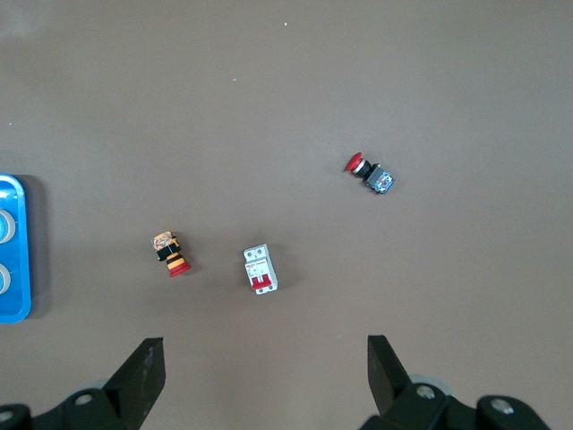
- what is distance of the spot at [185, 149] to the camera
In cm, please.
- ~60.8 cm.
- Distance of the spot at [284, 307] from the lens in cm?
- ~62.9 cm.
- Depth of the spot at [31, 264] from the viewer in cm?
- ~62.9 cm.
- how far apart the spot at [31, 264] and the spot at [185, 149]
In cm, please.
- ~35.7 cm.
